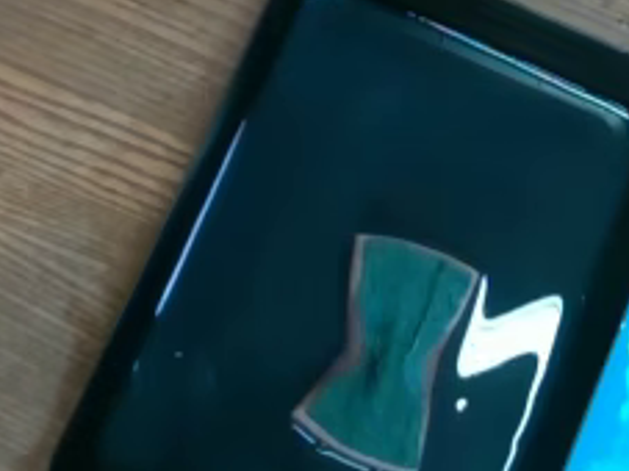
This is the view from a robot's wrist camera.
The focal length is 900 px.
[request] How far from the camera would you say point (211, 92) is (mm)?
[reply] 408 mm
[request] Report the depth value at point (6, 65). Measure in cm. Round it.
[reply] 40 cm
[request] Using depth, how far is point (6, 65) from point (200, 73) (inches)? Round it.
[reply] 3 in
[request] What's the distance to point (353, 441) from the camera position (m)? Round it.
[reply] 0.39 m
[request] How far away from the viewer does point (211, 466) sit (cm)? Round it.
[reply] 38 cm
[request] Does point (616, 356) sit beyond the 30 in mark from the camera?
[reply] no
